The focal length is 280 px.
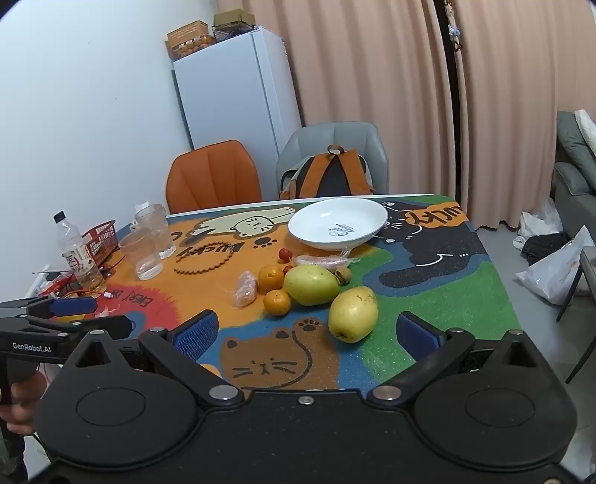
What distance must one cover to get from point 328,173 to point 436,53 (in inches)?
45.06

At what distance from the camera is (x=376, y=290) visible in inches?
16.52

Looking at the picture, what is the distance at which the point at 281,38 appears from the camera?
1351 mm

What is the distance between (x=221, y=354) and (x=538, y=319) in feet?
4.830

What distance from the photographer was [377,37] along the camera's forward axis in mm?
1286

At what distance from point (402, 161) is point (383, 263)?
142.0 centimetres

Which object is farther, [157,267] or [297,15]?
[297,15]

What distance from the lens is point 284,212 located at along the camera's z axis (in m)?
0.747

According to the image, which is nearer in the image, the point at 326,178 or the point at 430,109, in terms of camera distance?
the point at 326,178

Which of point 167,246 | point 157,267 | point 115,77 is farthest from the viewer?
point 115,77

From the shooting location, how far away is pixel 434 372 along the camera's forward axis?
2.52 inches

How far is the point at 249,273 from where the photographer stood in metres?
0.483

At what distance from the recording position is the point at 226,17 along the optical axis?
1.033m

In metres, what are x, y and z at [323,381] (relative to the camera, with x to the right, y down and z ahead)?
(0.021, 0.160, 0.300)

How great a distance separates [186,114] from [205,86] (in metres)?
0.194

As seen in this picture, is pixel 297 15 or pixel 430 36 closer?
pixel 430 36

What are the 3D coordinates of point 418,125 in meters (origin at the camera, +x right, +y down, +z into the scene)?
(0.711, -0.757, 1.540)

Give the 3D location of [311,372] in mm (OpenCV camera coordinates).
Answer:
(7, 155, 314)

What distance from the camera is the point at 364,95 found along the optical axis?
152.2 cm

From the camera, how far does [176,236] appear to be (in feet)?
2.465

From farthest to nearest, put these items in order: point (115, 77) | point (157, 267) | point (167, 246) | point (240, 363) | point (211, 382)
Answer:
1. point (115, 77)
2. point (167, 246)
3. point (157, 267)
4. point (240, 363)
5. point (211, 382)

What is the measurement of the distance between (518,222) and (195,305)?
2.158 metres

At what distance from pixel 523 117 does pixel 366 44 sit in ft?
3.740
